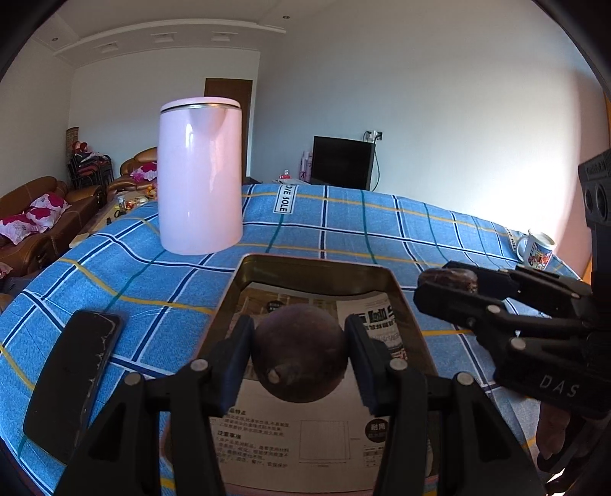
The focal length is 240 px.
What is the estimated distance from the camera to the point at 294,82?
2.38 meters

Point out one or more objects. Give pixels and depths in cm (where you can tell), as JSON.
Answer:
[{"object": "metal tin", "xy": [317, 263], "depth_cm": 22.6}, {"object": "round dark brown fruit", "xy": [300, 352], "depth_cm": 9.0}, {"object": "tall pink kettle", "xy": [201, 176], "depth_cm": 26.4}, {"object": "black phone", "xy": [73, 377]}, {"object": "printed mug", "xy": [536, 248]}]

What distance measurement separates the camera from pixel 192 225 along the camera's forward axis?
289mm

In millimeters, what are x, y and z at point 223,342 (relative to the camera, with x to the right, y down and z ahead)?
(-32, 35, 91)

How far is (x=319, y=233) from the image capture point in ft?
1.31

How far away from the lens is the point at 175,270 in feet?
0.86

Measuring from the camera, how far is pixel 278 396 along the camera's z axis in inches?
3.73

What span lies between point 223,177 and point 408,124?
1587 millimetres

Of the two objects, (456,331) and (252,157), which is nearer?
(456,331)

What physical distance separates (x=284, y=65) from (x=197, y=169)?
3.47 m

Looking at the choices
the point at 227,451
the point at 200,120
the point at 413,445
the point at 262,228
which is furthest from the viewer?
the point at 262,228

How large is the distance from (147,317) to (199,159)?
194 millimetres

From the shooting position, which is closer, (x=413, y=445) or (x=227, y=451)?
(x=413, y=445)

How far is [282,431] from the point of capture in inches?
4.70

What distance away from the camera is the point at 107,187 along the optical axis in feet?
7.41

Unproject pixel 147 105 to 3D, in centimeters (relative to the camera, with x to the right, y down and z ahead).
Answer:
(-249.9, -256.5, 259.9)

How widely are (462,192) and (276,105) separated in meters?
2.92

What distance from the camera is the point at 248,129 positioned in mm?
3822
